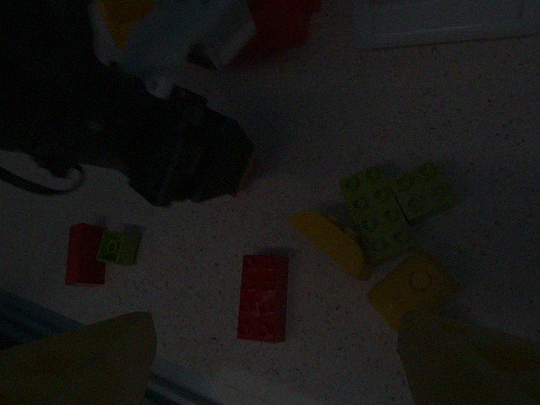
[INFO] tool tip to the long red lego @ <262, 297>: 15.7 cm.
